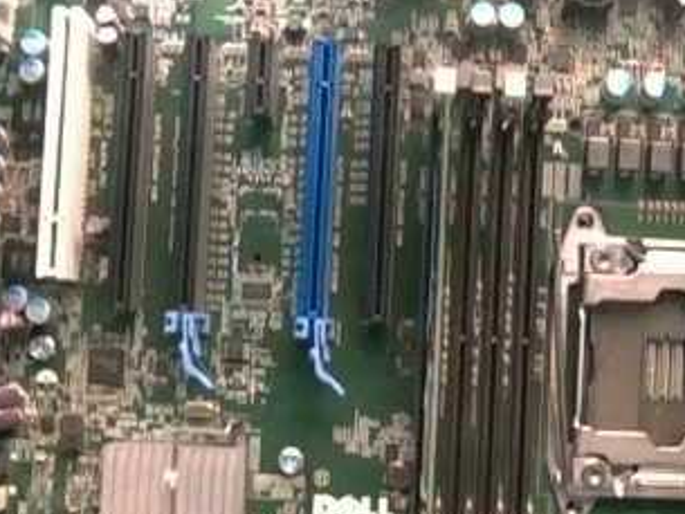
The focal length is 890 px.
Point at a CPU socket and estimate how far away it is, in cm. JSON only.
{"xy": [661, 346], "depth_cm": 29.1}
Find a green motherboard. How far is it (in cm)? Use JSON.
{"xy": [317, 380], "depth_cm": 29.0}
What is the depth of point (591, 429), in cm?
28.7
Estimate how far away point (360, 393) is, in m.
0.291
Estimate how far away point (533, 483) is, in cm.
29.0
